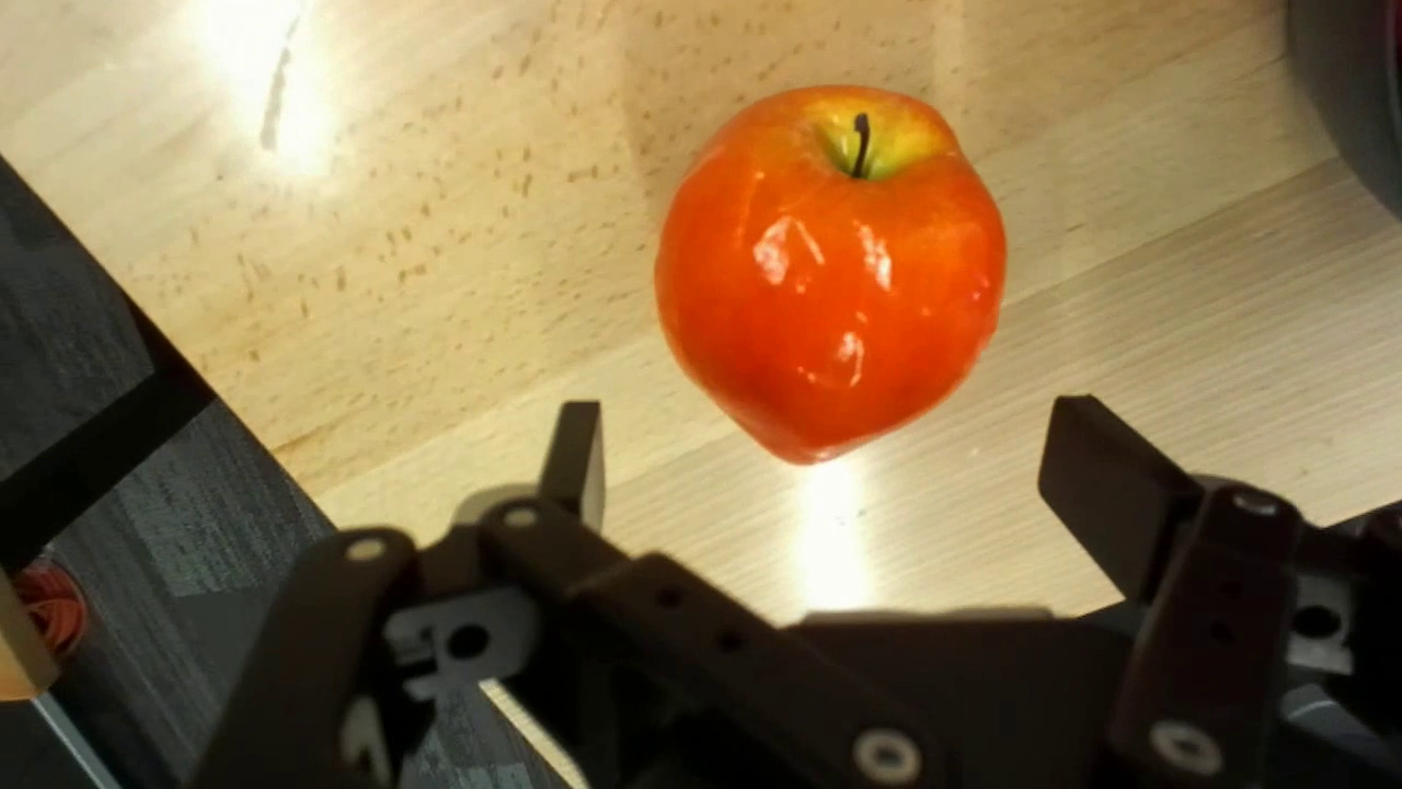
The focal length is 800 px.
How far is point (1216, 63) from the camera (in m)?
0.206
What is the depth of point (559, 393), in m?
0.254
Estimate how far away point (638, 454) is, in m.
0.261
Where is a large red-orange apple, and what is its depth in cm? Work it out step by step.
Pixel: (832, 262)
Endpoints: (676, 359), (976, 174)
Size in the image = sqrt((976 - 676)^2 + (359 - 174)^2) = 352 px
Actual size: about 7.6 cm
Depth = focal length * actual size / size in the image = 800 * 7.6 / 352 = 17.3 cm
